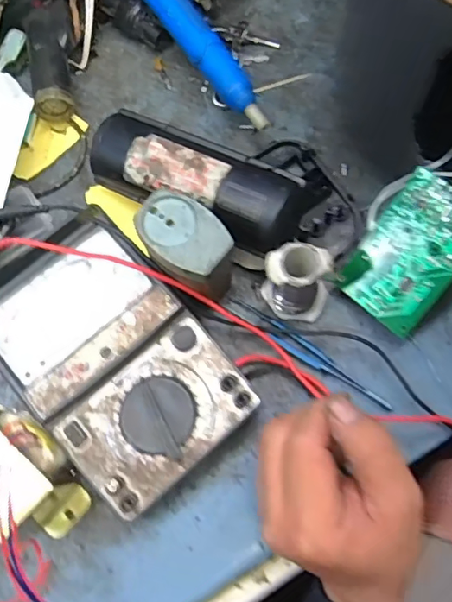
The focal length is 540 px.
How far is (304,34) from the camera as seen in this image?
0.45 metres

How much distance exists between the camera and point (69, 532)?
0.35 metres

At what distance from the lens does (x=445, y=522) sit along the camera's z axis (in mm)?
297

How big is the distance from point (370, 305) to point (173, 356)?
0.14 m

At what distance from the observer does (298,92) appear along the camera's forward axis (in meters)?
0.44

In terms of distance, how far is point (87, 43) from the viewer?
44.1 cm

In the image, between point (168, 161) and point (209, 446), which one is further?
point (168, 161)

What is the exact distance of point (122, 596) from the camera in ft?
1.10

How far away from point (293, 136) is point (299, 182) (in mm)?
95

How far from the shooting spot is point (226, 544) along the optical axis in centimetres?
34.4

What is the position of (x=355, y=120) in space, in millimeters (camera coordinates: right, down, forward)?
(104, -144, 427)

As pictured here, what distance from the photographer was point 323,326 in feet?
1.24

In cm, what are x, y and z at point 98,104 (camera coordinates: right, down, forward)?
(-10.4, -16.1, 44.1)

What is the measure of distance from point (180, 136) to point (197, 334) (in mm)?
138

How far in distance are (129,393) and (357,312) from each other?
0.546 feet

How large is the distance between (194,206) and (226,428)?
135mm

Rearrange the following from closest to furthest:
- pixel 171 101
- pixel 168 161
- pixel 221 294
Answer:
1. pixel 168 161
2. pixel 221 294
3. pixel 171 101

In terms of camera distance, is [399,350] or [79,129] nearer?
[399,350]

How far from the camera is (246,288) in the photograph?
0.39m

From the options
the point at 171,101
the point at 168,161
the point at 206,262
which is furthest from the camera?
the point at 171,101

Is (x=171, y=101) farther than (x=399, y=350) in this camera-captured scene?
Yes

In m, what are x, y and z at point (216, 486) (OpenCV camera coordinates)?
(-0.006, 0.120, 0.351)

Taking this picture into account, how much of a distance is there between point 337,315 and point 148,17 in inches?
11.16
